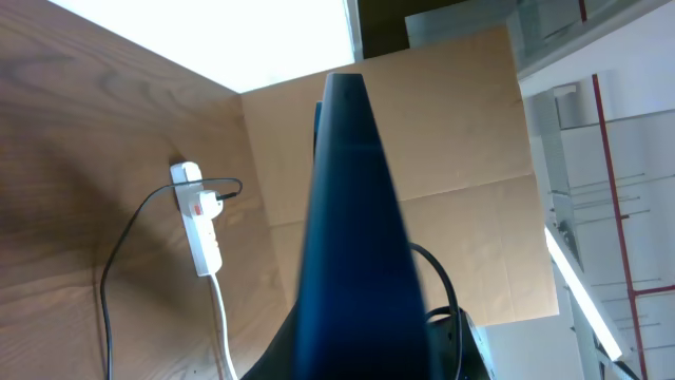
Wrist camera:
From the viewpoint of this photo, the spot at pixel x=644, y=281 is 2810 mm away.
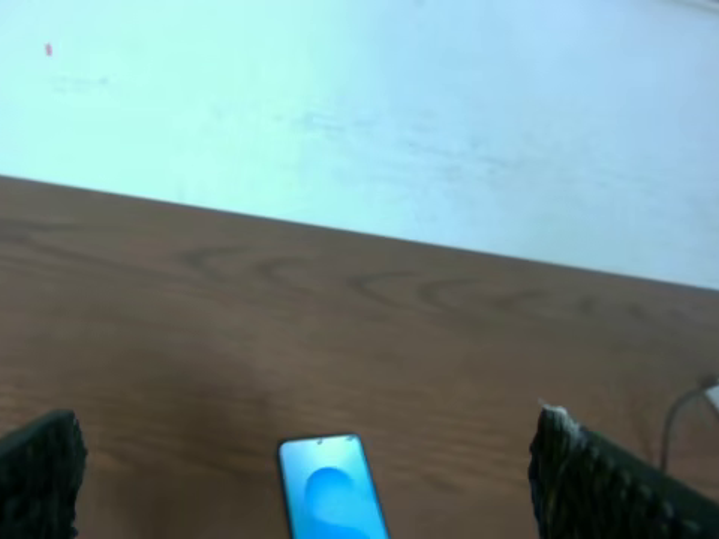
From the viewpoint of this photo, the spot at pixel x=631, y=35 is 552 mm away.
